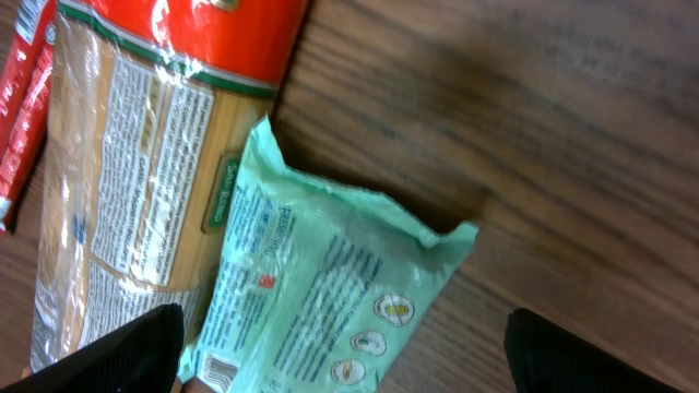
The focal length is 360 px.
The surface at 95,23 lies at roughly 10.3 centimeters from the camera.
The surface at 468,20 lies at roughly 10.5 centimeters from the camera.
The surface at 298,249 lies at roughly 11.3 centimeters from the camera.
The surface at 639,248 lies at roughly 10.5 centimeters from the camera.
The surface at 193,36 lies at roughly 9.8 centimeters from the camera.
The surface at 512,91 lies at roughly 10.6 centimeters from the camera.
